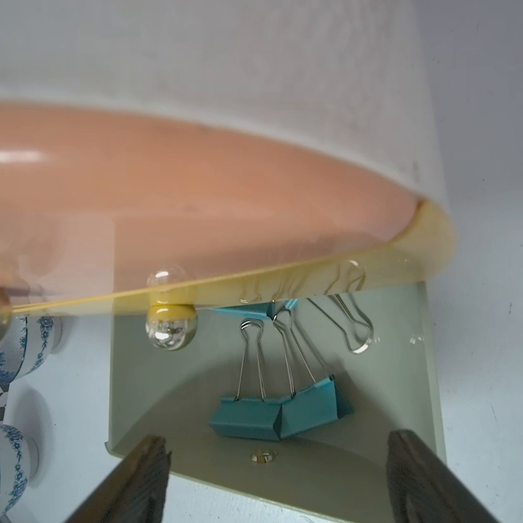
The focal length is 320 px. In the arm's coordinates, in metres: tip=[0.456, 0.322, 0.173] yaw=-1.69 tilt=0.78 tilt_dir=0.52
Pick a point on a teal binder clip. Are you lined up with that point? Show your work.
Teal binder clip: at (247, 418)
Where the gripper would land if lowered vertically: (361, 364)
Error right in the image ≈ -0.071 m
Error up in the image ≈ -0.037 m
Image right, in the arm's axes = (cos(yaw), sin(yaw)) = (cos(-1.69), sin(-1.69)) = (-0.119, -0.993)
Image up, in the arm's axes = (-sin(yaw), cos(yaw)) = (0.993, -0.119)
Move = error right × image right + error up × image up = -0.071 × (-0.119, -0.993) + (-0.037) × (0.993, -0.119) = (-0.028, 0.075) m
Target = tip + move = (0.456, 0.322) + (-0.028, 0.075) = (0.428, 0.397) m
Length of the move = √((-0.028)² + 0.075²) = 0.080 m
Lined up (within 0.02 m)? 0.080 ≥ 0.02, so no
